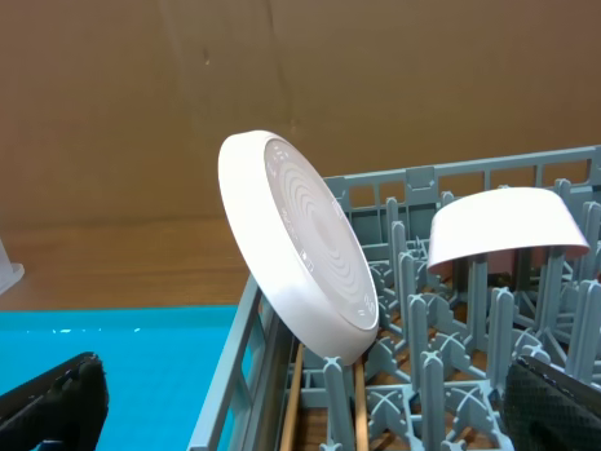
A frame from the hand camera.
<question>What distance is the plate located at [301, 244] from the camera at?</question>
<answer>25.1 cm.</answer>
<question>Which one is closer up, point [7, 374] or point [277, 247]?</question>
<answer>Point [277, 247].</answer>
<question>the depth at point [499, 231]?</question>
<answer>28.4 cm.</answer>
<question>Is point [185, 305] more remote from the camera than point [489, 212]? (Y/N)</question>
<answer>Y.</answer>
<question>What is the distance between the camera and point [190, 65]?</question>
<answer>58.7 cm.</answer>
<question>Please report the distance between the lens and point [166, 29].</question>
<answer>57.2 cm.</answer>
